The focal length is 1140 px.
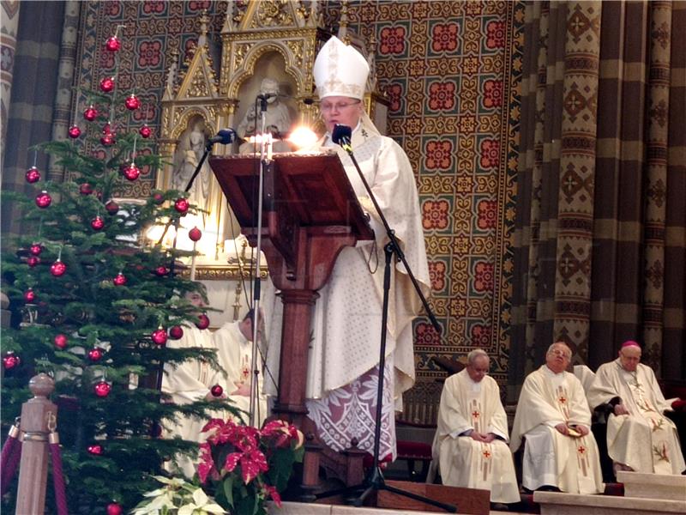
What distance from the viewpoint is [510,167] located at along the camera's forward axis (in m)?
9.84

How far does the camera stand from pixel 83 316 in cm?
514

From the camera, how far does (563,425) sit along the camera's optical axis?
26.6ft

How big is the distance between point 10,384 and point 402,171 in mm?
2084

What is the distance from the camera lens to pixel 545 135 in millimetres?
9398

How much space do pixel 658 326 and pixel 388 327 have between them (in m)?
4.26

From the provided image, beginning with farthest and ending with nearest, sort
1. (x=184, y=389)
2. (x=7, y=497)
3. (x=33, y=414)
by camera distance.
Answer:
1. (x=184, y=389)
2. (x=7, y=497)
3. (x=33, y=414)

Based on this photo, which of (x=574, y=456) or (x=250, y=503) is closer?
(x=250, y=503)

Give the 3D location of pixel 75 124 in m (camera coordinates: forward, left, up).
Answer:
(11.04, 2.58, 1.29)

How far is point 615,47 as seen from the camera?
9.27m

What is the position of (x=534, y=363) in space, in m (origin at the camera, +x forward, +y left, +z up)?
(9.10, -1.53, -0.84)

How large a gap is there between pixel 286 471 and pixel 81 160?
1.73 metres

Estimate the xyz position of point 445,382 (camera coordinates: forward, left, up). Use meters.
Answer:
(8.77, -0.79, -0.96)

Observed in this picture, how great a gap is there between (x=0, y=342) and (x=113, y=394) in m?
0.54

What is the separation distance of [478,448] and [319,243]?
3.50m

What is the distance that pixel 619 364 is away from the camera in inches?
338

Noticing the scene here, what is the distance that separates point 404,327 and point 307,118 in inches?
177

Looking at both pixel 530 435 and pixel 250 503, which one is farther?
pixel 530 435

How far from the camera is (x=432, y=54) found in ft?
33.8

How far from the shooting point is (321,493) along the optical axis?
4965 mm

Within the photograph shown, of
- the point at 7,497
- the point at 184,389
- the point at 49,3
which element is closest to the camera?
the point at 7,497

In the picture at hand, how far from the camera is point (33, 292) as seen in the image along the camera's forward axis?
504cm

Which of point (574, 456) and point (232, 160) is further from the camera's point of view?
point (574, 456)
